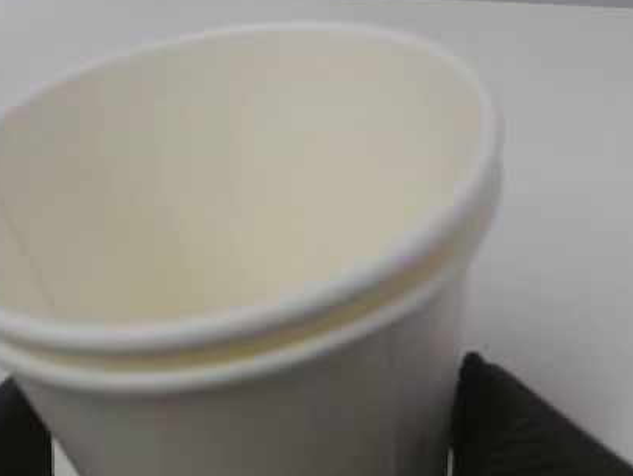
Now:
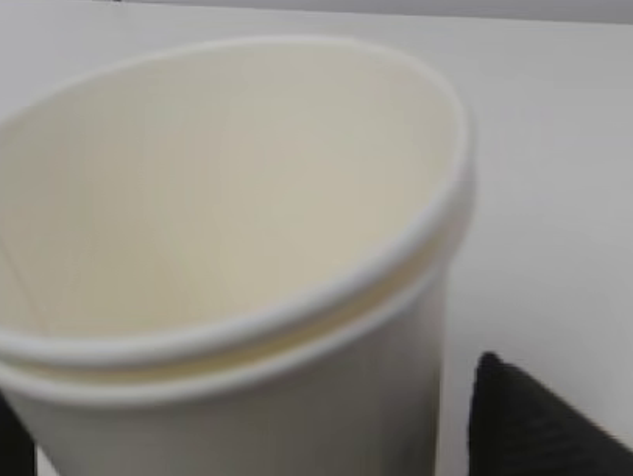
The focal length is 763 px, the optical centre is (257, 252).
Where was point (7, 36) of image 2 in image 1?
[39, 19]
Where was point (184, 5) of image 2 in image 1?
out of view
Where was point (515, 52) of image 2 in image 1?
[549, 41]
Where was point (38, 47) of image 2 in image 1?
[69, 30]
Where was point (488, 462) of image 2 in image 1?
on the gripper
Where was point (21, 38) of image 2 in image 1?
[53, 21]
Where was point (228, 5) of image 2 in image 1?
out of view
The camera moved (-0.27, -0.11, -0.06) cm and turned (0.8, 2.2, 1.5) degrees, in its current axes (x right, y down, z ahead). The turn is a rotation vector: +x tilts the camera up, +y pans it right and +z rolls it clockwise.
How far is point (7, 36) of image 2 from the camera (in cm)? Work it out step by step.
Match in image 1: (39, 19)
Lens distortion: small
Without the rotation = (39, 19) rotated by (-0.8, -2.2, -1.5) degrees = (2, 34)
Parallax in x = 2 - 7 = -5 px, too small to triangulate
Estimated depth ≈ 45.1 cm
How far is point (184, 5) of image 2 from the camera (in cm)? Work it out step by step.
Match in image 1: out of view, so can't triangulate
Estimated depth ≈ 43.7 cm
